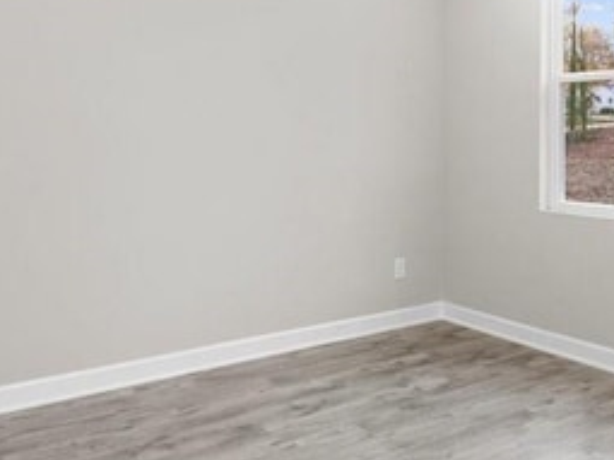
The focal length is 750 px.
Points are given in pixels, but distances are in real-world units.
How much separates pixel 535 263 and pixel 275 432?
1.89 m

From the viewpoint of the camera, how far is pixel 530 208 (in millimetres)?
4397

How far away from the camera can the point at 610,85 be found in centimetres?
401

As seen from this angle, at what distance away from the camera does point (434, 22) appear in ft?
16.0

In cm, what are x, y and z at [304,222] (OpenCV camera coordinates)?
(1, -6, 450)

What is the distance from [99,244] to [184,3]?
129cm

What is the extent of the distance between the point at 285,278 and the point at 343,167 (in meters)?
0.75

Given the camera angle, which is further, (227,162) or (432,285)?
(432,285)

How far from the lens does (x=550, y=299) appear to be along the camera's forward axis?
14.1 feet

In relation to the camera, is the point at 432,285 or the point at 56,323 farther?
the point at 432,285

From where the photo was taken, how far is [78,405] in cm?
380

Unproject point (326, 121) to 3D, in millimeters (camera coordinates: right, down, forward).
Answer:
(129, -659, 4513)

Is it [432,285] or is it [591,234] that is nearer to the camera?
[591,234]

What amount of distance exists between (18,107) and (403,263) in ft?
8.08

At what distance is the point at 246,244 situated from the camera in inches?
170

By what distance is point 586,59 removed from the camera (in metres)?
4.15

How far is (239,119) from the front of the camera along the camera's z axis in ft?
13.8

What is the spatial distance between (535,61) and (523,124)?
385mm

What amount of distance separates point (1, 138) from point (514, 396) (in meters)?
2.66

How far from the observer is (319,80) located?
4.46 metres

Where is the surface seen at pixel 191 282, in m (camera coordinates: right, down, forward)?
(-0.58, 0.26, 4.17)
